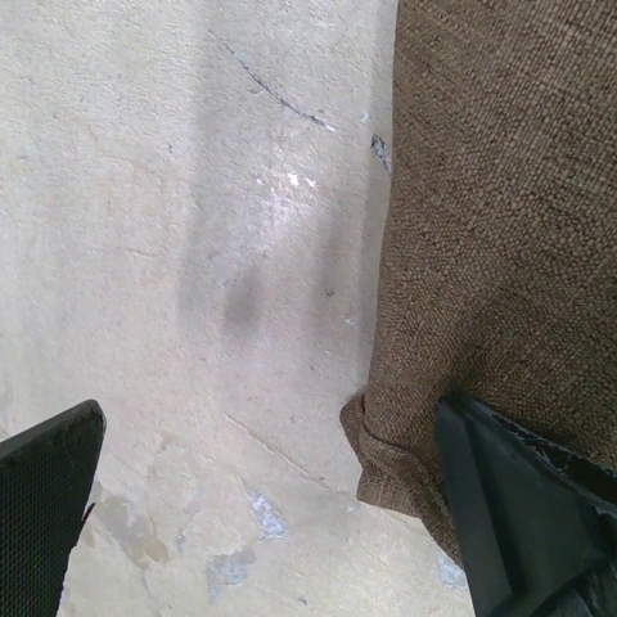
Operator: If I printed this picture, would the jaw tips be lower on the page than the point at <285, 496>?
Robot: No.
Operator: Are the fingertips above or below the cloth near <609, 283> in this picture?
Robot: In the picture, the fingertips are below the cloth near <609, 283>.
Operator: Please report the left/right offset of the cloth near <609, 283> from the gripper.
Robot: Probably 7.3 centimetres to the right.
